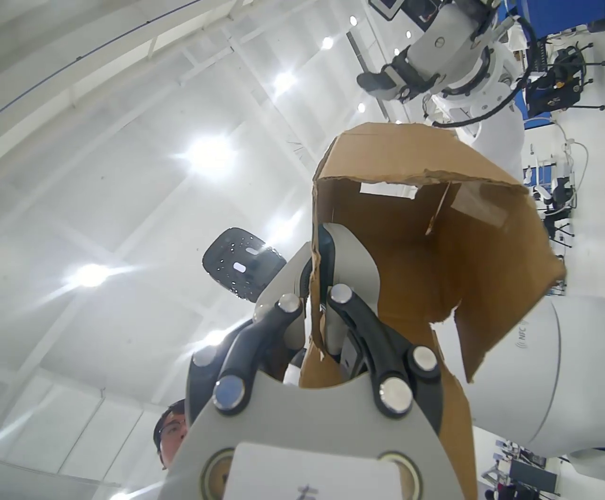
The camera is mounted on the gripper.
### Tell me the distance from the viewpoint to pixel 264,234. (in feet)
13.5 feet

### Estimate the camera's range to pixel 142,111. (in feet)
10.3 feet

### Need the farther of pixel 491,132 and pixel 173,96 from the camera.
pixel 173,96

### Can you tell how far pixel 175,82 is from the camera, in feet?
10.8 feet

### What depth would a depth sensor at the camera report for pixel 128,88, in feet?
9.9 feet

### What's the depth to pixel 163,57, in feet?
10.4 feet

